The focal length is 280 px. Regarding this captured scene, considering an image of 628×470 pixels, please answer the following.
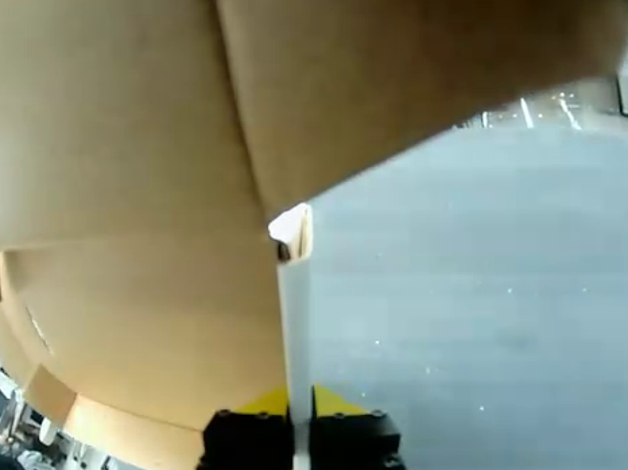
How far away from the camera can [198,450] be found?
0.399ft

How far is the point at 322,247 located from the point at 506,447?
28.4 cm

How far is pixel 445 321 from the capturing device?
0.189 meters

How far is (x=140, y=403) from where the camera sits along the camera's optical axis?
0.126 meters

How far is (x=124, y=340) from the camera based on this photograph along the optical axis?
0.104 m

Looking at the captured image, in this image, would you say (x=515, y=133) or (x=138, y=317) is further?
(x=515, y=133)

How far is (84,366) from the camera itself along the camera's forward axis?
0.390 ft

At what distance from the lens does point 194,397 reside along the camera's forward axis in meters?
0.116

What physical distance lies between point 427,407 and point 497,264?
13.2cm

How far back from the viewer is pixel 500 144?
0.342 meters

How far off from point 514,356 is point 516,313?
35mm

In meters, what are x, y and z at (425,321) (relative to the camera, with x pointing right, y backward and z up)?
(0.086, -0.198, -0.064)

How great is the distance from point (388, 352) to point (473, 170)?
26.7 centimetres

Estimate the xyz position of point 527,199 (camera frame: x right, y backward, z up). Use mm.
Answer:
(227, -237, 47)

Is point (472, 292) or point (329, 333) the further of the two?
point (329, 333)

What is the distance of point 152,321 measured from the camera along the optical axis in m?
0.099

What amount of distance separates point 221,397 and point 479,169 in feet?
1.217

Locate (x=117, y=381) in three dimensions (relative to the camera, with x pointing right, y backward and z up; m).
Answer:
(-0.116, -0.120, -0.083)

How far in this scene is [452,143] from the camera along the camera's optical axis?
1.337 ft

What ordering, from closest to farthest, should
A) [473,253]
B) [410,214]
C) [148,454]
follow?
[148,454]
[473,253]
[410,214]

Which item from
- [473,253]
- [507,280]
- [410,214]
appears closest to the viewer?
[507,280]

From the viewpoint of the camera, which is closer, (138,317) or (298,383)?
(298,383)

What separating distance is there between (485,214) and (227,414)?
285 millimetres
